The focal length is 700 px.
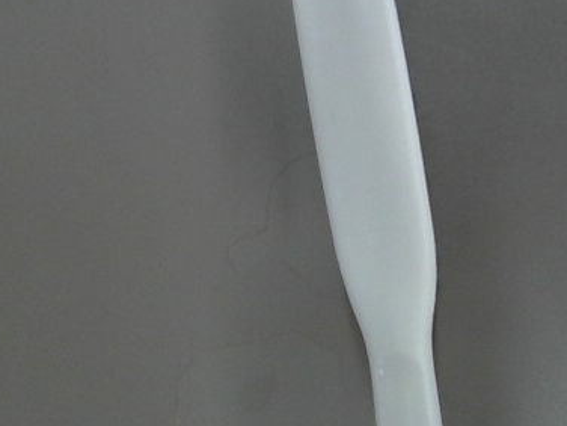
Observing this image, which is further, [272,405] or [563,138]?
[272,405]

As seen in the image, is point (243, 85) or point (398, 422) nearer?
point (398, 422)

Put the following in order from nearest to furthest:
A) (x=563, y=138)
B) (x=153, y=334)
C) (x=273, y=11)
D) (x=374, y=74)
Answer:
(x=374, y=74) < (x=563, y=138) < (x=273, y=11) < (x=153, y=334)

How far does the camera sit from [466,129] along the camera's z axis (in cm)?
29.7

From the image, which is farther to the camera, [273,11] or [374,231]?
[273,11]

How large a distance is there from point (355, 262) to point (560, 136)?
10.7 cm

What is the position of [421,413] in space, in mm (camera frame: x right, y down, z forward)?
(53, 76, 265)

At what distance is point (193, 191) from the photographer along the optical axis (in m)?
0.330

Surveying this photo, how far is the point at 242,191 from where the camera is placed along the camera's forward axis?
1.063 feet

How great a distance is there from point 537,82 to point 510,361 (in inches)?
4.77

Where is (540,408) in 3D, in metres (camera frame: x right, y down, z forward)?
(0.111, 0.084, 0.296)

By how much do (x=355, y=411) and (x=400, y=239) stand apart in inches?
4.00

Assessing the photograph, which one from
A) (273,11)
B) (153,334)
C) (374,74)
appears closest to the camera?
(374,74)

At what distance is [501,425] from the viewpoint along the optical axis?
30.1cm

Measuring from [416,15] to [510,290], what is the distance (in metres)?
0.127

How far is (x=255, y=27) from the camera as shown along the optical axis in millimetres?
318

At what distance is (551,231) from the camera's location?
29.1 cm

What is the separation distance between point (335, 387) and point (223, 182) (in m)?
0.106

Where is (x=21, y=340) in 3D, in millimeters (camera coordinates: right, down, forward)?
(-128, 62, 356)

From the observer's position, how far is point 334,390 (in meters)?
0.318

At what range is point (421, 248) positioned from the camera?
252mm

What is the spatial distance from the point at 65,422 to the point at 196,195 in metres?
0.129

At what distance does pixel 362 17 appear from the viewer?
0.253 meters
